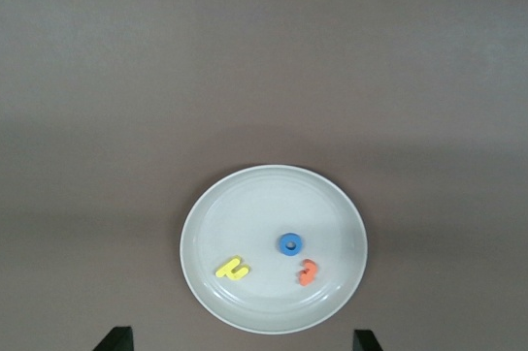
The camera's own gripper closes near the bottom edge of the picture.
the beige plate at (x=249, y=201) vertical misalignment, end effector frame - 0.03 m up.
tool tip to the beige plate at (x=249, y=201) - 0.25 m.
